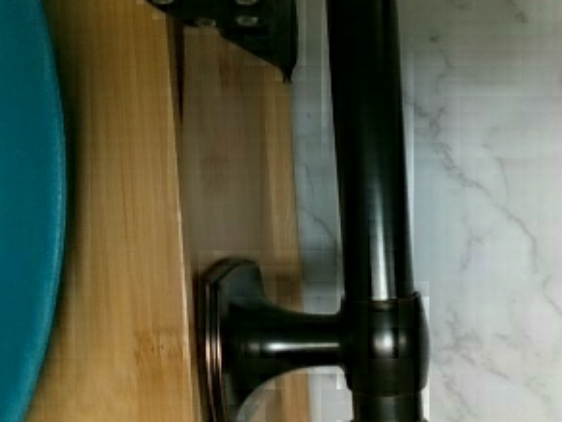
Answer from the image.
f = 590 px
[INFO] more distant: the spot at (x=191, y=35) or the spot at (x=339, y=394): spot at (x=339, y=394)
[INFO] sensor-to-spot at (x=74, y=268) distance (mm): 153
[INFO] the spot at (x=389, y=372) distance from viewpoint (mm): 172
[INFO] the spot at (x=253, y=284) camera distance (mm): 198
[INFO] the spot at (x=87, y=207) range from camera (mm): 151
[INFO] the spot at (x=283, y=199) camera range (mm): 254
